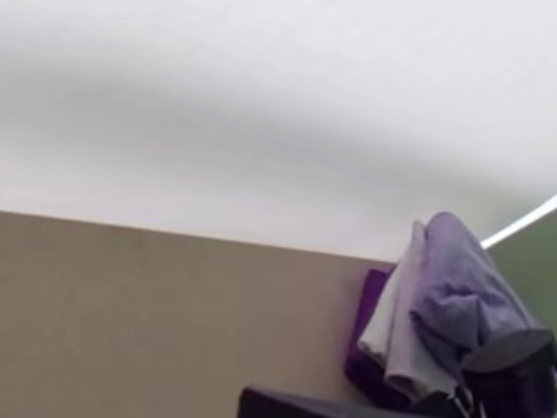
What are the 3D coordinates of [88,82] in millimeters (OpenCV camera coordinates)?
(-140, -97, 444)

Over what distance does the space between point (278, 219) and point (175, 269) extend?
0.210 m

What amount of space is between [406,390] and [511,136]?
0.384m

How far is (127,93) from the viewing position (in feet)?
1.552

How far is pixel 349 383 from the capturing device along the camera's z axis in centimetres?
65.4

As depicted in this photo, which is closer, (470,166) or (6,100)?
(6,100)

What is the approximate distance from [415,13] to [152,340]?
0.360 metres

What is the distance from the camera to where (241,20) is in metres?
0.451

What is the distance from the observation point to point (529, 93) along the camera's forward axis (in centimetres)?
71.6

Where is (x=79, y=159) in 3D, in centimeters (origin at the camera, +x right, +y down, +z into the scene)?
(-17.3, -4.5, 51.8)

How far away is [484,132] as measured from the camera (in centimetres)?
76.4

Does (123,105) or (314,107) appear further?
(314,107)

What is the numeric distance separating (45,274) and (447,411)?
32.5 centimetres

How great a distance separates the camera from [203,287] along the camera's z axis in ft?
1.855

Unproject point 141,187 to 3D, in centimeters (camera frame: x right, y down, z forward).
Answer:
(-13.3, -2.1, 58.9)

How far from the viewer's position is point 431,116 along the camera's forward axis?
2.218 feet

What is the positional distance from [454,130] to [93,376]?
0.506 meters

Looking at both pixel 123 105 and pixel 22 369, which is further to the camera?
pixel 123 105

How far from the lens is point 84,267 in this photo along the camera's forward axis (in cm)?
48.1

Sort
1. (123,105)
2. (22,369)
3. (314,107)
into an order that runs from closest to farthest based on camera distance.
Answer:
(22,369), (123,105), (314,107)

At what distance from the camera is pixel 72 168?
526mm

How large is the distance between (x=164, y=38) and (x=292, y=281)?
0.317 m

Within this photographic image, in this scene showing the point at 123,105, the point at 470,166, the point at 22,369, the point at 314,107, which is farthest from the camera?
the point at 470,166
